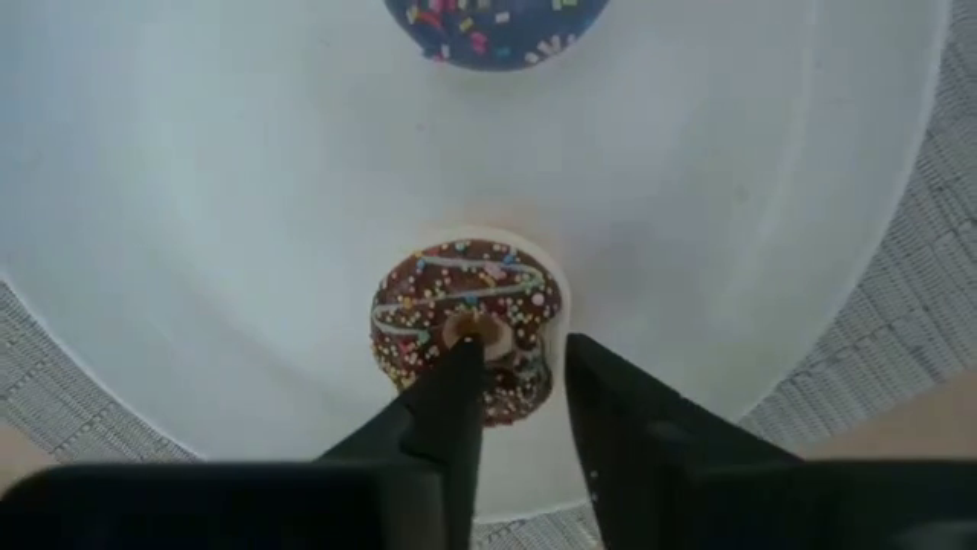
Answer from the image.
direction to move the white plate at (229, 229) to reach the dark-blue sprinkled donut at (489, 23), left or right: right
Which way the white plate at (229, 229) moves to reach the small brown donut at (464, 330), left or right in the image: right.
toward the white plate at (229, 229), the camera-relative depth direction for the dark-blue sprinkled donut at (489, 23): farther
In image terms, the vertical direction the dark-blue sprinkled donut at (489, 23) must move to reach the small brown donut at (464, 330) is down.
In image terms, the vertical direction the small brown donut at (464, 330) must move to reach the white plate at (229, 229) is up.
